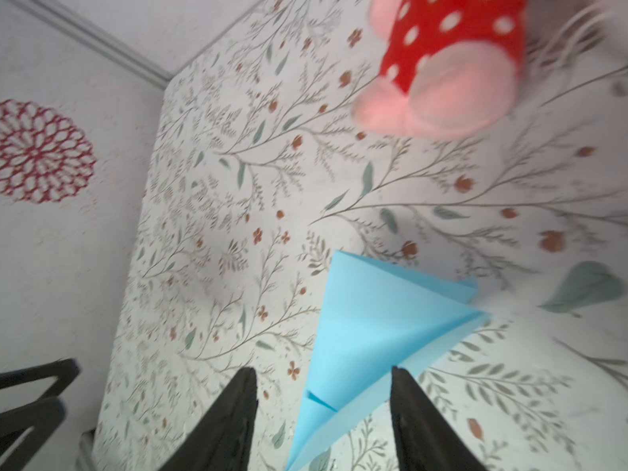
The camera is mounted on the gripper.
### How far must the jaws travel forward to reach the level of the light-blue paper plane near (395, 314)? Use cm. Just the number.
5.1

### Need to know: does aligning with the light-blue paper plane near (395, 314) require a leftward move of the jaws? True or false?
False

